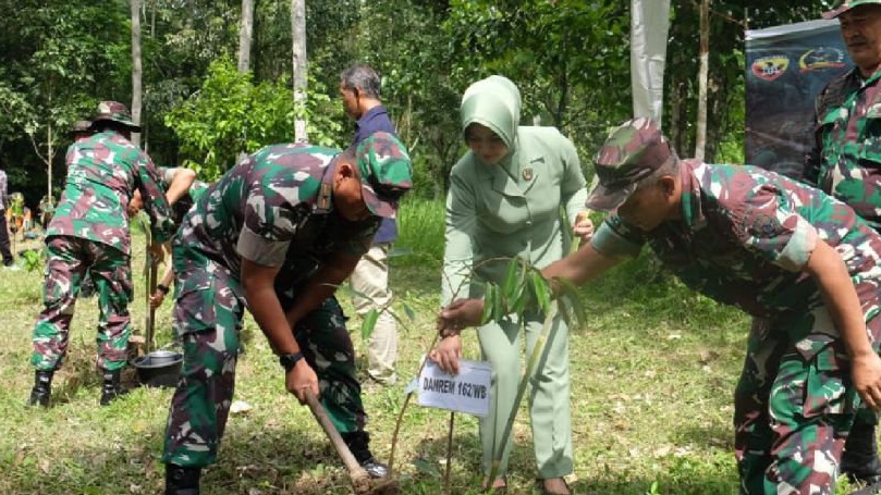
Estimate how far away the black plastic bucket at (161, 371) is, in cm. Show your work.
Edge pixels: (133, 365), (181, 365)
Actual span ≈ 30.6 cm
Span in pixels = 181 - 133 = 48 px
Focal length ≈ 870 px
Distance = focal length * actual span / span in pixels = 870 * 30.6 / 48 = 554.6 cm
